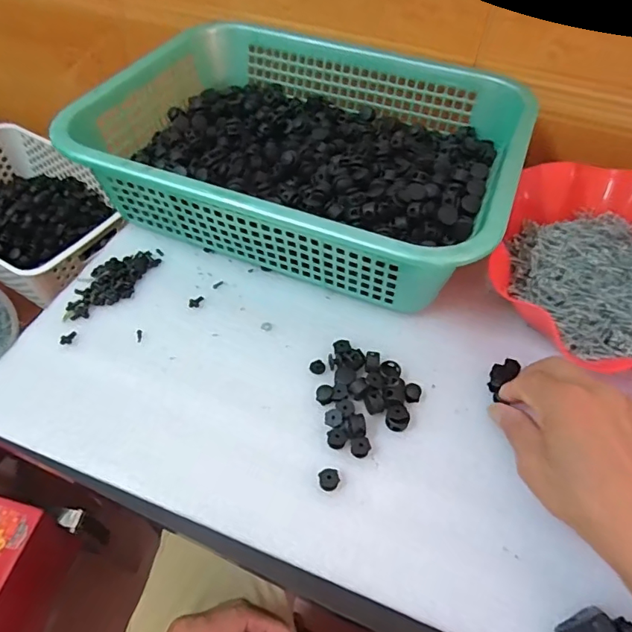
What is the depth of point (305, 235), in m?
0.442
